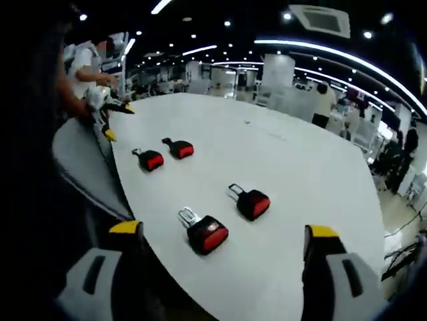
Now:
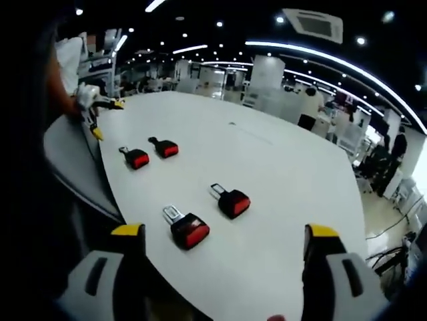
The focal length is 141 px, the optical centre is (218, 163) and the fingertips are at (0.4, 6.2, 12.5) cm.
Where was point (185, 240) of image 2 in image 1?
[203, 244]
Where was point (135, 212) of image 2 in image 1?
[150, 215]
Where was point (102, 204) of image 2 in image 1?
[113, 206]
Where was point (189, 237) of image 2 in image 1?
[206, 240]
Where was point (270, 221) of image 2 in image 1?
[292, 221]
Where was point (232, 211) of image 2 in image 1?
[252, 212]
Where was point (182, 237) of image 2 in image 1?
[199, 241]
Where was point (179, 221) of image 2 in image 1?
[196, 224]
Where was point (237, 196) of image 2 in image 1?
[256, 196]
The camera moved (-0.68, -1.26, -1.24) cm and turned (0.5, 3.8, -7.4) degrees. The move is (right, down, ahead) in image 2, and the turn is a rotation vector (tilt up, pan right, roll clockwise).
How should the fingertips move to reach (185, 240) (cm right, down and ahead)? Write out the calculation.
Match in image 1: (203, 244)
Lens distortion: too large to triangulate
Estimated depth ≈ 18.7 cm
Right of the camera ≈ -4.9 cm
Down from the camera ≈ 11.6 cm
From the fingertips = (right, down, depth) - fingertips = (-4.9, 11.6, 18.7) - (0.4, 6.2, 12.5) = (-5.3, 5.4, 6.2) cm
Between the fingers? no
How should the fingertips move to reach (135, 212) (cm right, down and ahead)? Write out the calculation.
Match in image 1: (150, 215)
Lens distortion: too large to triangulate
Estimated depth ≈ 22.9 cm
Right of the camera ≈ -16.0 cm
Down from the camera ≈ 9.5 cm
From the fingertips = (right, down, depth) - fingertips = (-16.0, 9.5, 22.9) - (0.4, 6.2, 12.5) = (-16.4, 3.3, 10.4) cm
Between the fingers? no
